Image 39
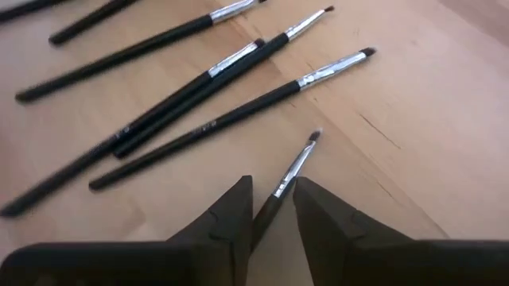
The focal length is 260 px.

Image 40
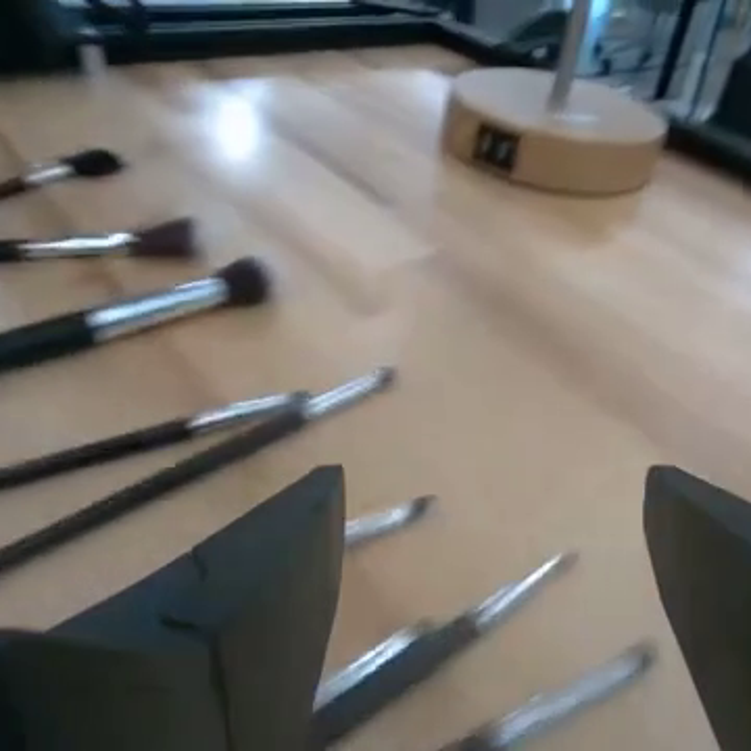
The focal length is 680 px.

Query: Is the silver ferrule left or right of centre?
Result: left
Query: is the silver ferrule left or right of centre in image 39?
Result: right
